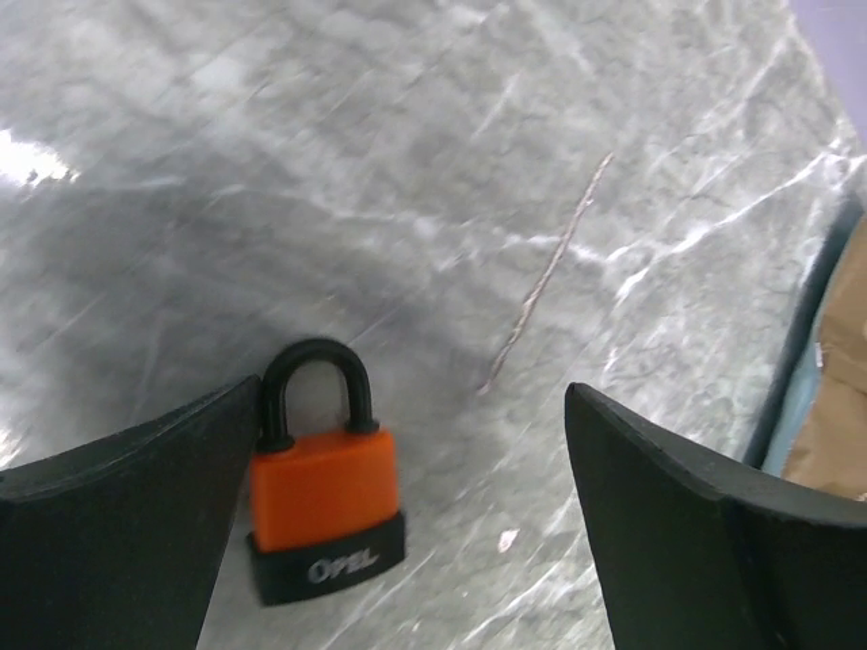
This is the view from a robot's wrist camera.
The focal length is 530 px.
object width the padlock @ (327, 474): 0.04 m
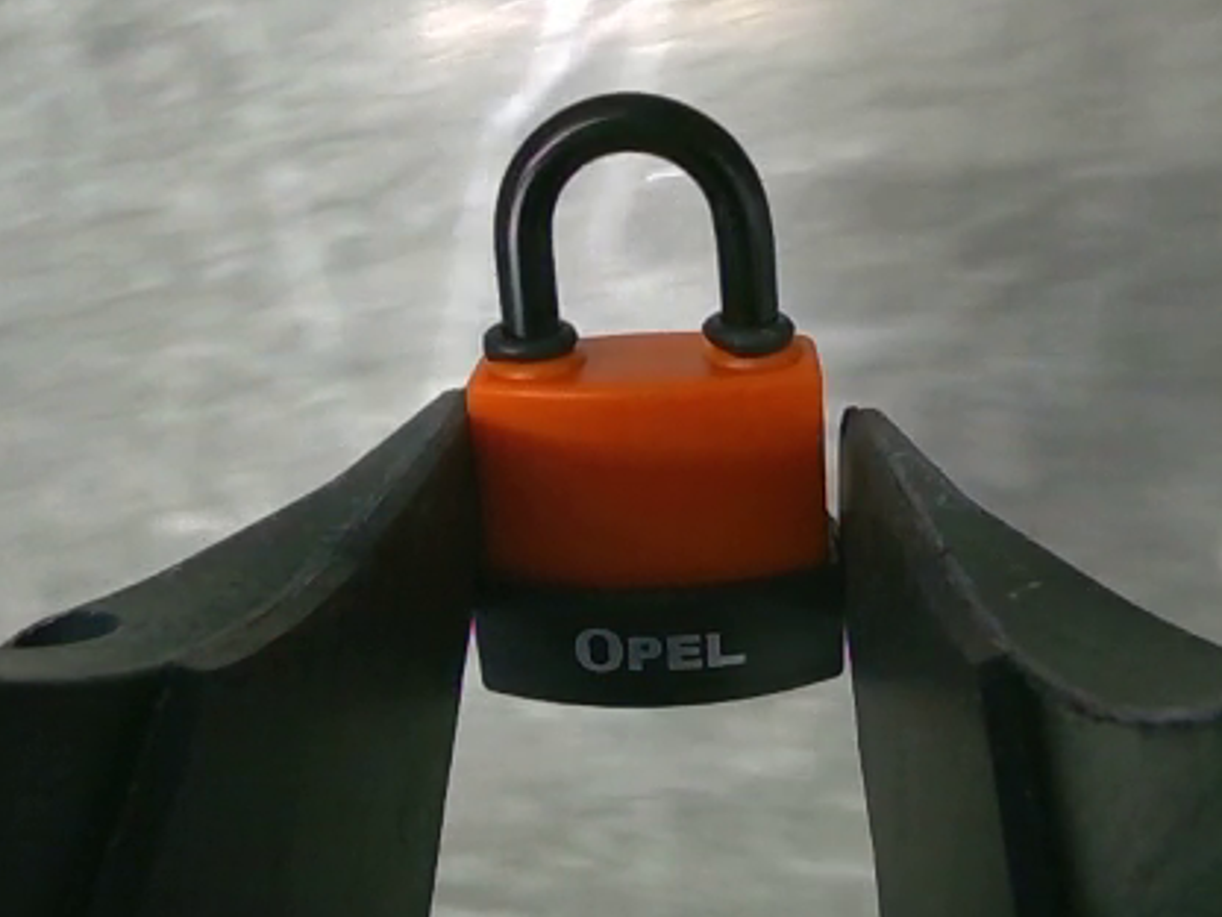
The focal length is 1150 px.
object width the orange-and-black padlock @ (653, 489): 0.04 m
